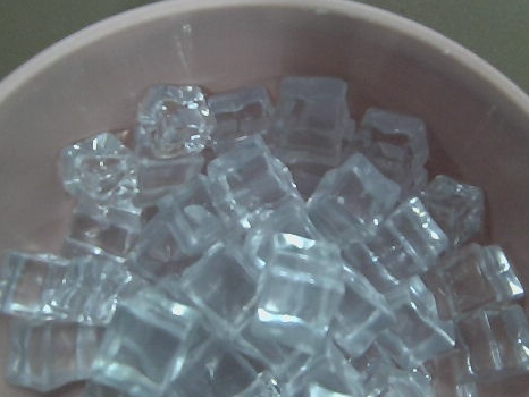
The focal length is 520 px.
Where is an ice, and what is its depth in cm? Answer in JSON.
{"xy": [353, 197], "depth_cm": 17.0}
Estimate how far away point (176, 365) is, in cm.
15.7
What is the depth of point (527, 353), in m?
0.17
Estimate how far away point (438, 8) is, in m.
0.22
